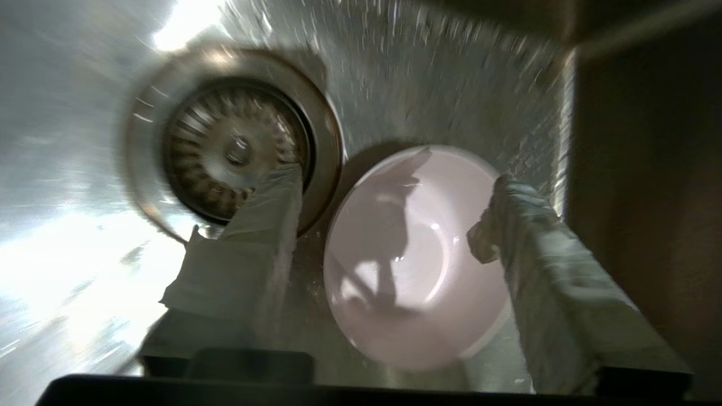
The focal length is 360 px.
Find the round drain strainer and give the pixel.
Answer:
[230,151]

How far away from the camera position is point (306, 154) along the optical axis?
0.251 meters

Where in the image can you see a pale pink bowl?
(406,264)

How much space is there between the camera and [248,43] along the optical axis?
0.791 ft
